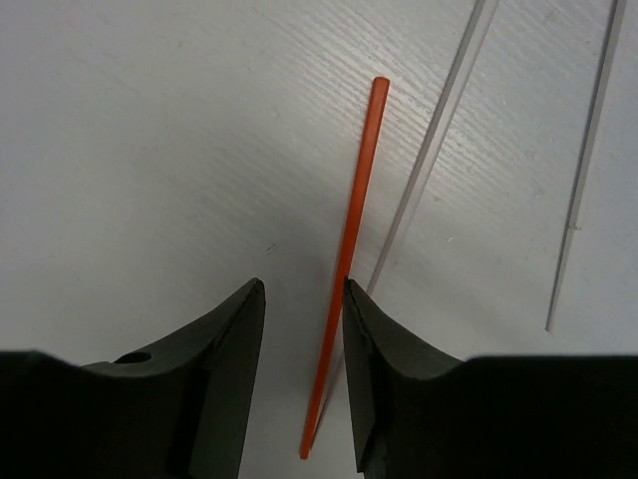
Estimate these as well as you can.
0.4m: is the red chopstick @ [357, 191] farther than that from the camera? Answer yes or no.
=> no
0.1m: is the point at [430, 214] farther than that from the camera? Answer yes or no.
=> yes
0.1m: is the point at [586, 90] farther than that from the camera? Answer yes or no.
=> yes
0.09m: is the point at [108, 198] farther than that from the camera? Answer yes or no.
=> yes
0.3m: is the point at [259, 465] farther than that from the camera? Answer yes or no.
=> no
